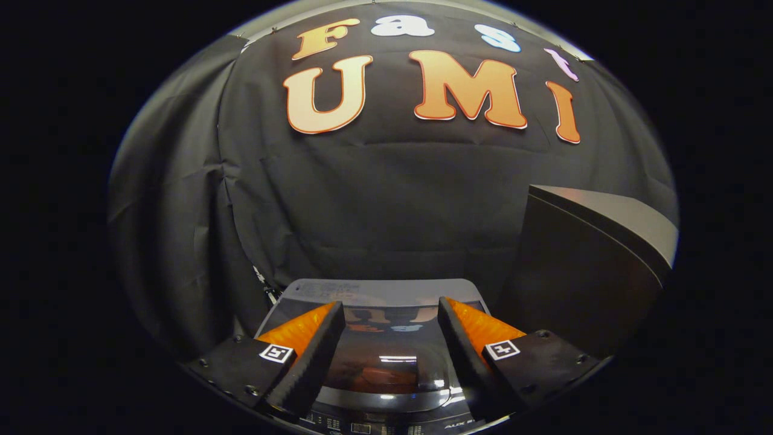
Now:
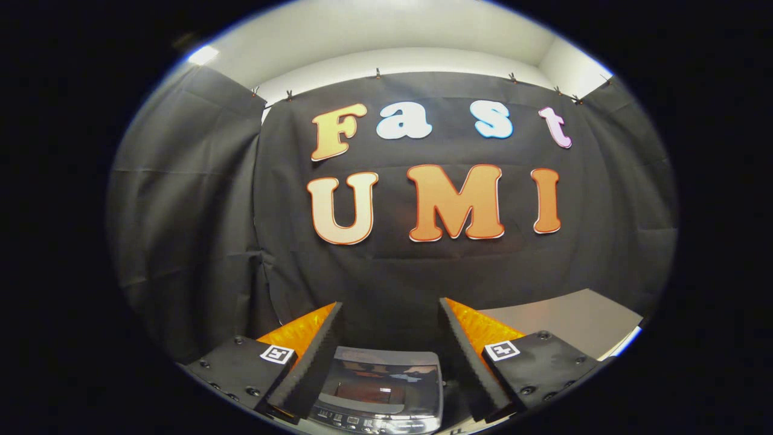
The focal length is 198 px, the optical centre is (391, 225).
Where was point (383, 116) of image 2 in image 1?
[378, 23]
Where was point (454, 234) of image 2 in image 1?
[471, 115]
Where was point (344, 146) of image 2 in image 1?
[332, 44]
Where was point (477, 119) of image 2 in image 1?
[483, 34]
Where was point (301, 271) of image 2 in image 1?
[270, 182]
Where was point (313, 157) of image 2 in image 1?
[293, 57]
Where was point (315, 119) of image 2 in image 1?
[300, 35]
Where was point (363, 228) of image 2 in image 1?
[351, 108]
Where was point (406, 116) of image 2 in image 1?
[405, 23]
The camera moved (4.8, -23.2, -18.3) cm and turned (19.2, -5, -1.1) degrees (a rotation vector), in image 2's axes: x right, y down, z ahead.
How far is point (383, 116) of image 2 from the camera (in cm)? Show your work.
In image 1: (378, 23)
Lens distortion: too large to triangulate
Depth ≈ 85.5 cm
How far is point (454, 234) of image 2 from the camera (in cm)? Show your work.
In image 1: (471, 115)
Lens distortion: too large to triangulate
Depth ≈ 72.5 cm
